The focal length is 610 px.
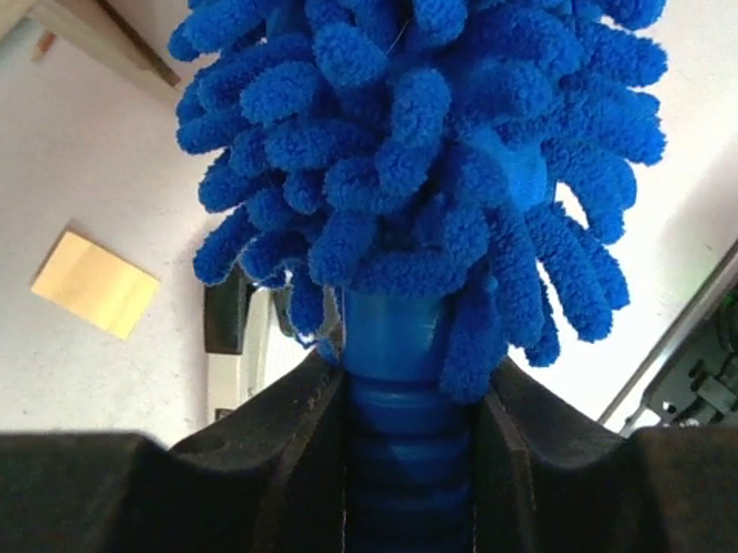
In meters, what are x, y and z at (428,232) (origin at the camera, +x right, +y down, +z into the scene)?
(0.009, -0.007, 0.093)

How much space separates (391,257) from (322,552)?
43 millimetres

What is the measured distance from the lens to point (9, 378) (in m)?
0.47

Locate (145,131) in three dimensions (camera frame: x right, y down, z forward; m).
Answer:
(-0.167, -0.109, 0.461)

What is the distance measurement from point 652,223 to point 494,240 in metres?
0.40

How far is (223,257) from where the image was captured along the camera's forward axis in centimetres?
11.6

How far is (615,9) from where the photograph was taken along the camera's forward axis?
0.09m

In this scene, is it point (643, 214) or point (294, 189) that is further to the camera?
point (643, 214)

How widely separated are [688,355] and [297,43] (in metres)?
0.43

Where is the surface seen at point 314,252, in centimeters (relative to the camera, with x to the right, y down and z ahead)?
(-0.8, -0.4, 9.7)

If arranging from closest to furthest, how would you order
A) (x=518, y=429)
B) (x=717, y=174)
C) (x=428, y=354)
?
(x=518, y=429) → (x=428, y=354) → (x=717, y=174)

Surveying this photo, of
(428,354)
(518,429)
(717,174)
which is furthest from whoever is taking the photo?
(717,174)

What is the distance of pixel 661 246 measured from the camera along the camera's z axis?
43.8 centimetres

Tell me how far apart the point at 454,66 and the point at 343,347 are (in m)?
0.05

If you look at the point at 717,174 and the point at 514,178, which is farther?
the point at 717,174

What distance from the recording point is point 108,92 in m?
0.46

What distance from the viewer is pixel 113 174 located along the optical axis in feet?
1.52

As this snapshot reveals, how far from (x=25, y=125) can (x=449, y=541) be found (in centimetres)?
47.8

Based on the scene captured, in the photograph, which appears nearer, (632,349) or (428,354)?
(428,354)

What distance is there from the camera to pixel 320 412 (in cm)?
8.9

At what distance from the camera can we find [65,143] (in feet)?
1.53

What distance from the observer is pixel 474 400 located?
0.330 feet

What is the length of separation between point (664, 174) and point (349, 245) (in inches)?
16.41
